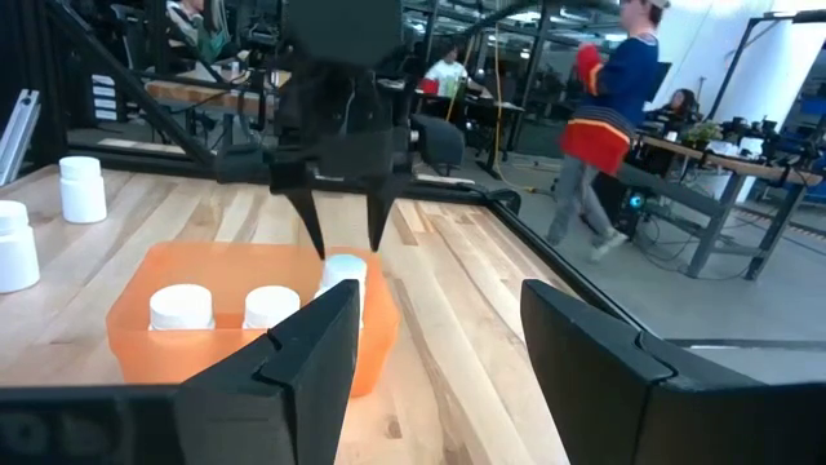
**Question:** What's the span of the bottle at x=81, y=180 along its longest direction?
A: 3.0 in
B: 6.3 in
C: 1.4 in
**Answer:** A

